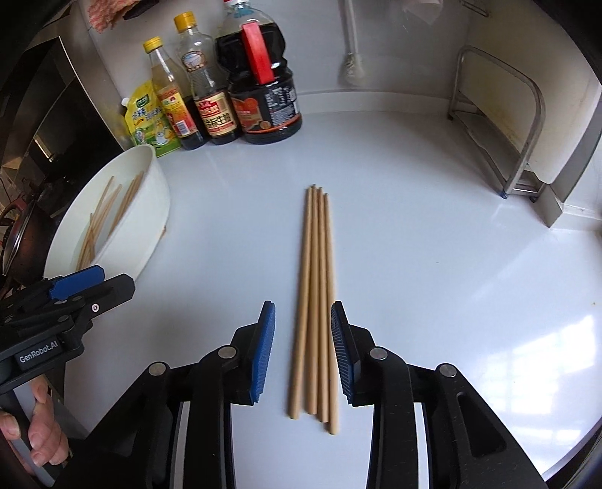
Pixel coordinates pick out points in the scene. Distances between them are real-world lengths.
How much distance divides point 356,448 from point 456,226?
0.239 m

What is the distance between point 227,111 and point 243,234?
22.8 cm

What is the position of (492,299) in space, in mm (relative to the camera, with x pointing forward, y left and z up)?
(168, -187, -42)

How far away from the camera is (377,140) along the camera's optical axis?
0.995ft

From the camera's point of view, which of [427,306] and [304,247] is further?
[304,247]

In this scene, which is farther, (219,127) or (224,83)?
(219,127)

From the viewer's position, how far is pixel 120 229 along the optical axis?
0.613 feet

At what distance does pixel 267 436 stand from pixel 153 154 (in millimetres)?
350

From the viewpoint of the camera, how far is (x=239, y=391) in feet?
0.216

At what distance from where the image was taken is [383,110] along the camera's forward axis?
0.348m

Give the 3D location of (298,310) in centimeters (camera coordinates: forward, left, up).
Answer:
(19.9, 0.4, -4.7)

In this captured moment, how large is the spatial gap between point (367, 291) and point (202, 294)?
0.531 ft

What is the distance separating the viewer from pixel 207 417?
4.8cm

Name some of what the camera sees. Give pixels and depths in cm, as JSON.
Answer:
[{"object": "counter", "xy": [433, 244], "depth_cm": 20.9}]

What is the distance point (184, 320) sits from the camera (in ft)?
0.687

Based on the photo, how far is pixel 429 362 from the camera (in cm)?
15.7

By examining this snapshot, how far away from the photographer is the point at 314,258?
21.5 cm

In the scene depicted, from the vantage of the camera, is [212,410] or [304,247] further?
[304,247]
